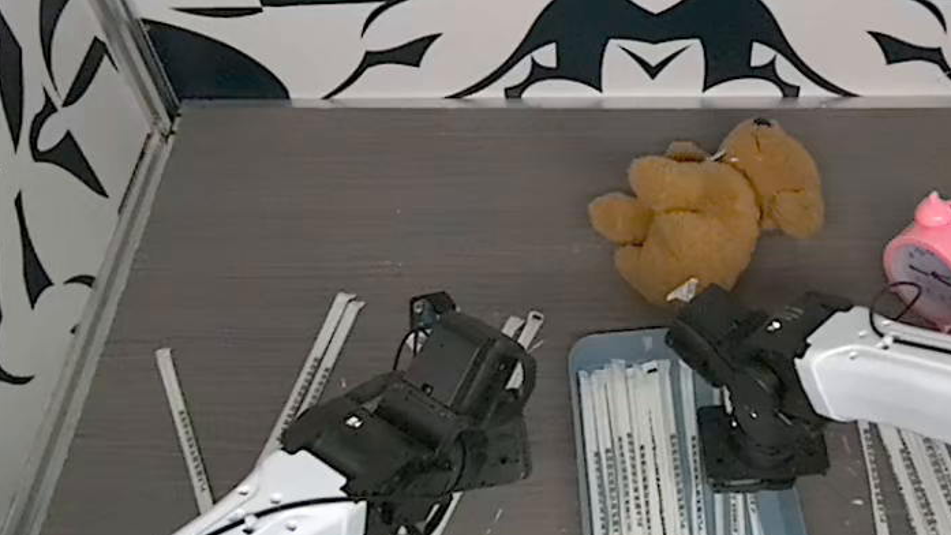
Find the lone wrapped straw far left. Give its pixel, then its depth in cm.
(168, 370), 99.9 cm
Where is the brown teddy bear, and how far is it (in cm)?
(688, 225), 97.3 cm
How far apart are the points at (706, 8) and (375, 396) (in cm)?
67.4
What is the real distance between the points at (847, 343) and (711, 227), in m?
0.347
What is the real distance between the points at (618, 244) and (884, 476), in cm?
34.1
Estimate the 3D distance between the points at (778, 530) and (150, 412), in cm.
59.0
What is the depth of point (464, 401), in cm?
65.3
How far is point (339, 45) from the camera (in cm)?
120.8
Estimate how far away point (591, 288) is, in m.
1.064
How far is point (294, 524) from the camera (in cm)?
53.3
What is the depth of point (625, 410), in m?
0.971
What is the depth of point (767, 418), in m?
0.708
